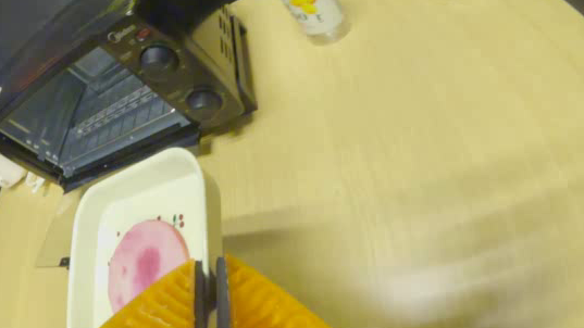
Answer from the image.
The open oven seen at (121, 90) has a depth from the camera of 19.4 inches.
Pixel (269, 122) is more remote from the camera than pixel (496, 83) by 4.2 inches.
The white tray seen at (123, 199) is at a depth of 8.6 inches.
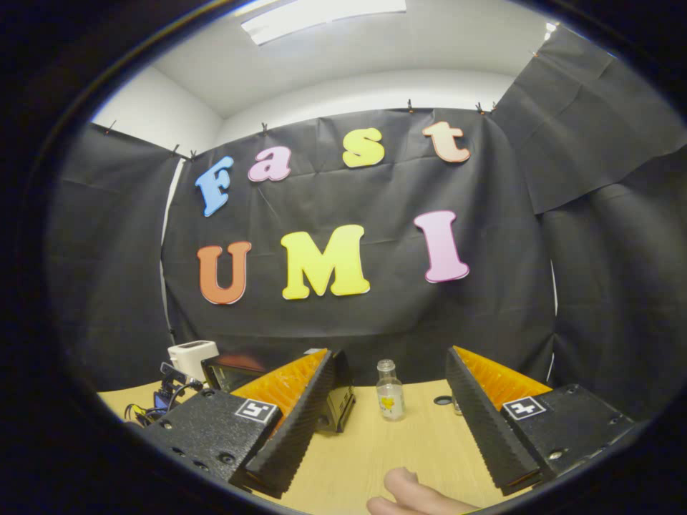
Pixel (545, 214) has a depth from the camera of 26.0 inches.
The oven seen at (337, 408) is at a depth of 16.8 inches.
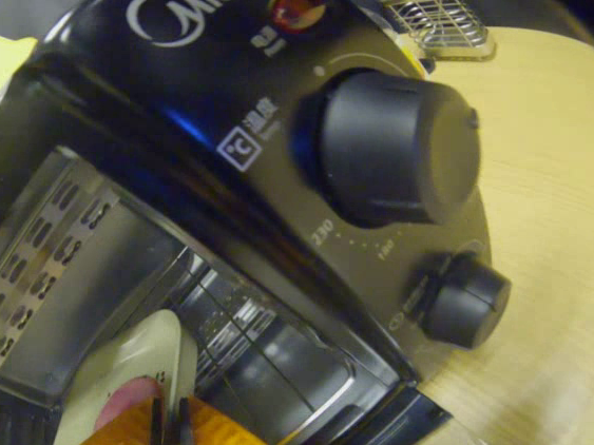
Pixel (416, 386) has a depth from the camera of 4.9 inches.
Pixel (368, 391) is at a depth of 4.9 inches.
